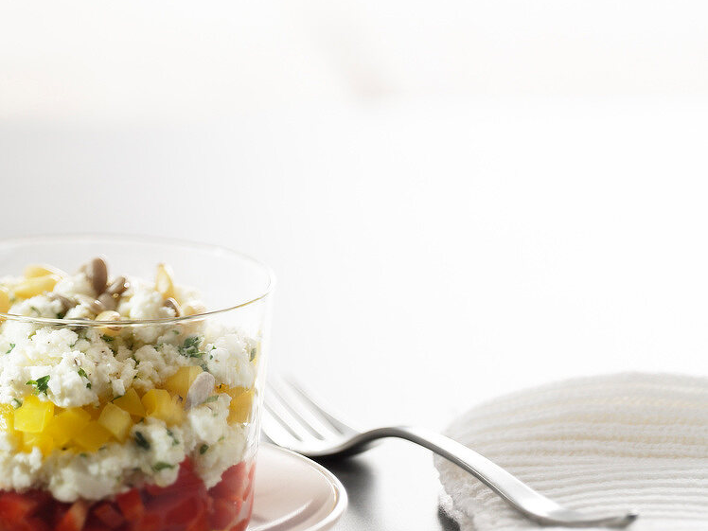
Quick one: the metal fork at pixel [345, 440] or the clear glass cup at pixel [95, 396], which is farther out from the camera?
The metal fork
